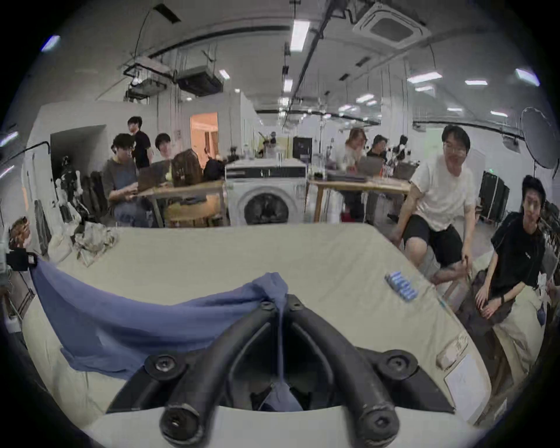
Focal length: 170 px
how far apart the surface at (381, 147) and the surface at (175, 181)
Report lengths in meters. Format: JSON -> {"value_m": 2.36}
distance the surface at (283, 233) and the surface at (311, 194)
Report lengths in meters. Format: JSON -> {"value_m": 0.55}
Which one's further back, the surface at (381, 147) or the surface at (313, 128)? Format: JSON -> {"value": "surface at (313, 128)"}
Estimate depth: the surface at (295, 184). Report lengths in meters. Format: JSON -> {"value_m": 1.16}
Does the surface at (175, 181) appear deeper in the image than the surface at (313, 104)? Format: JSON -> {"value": false}
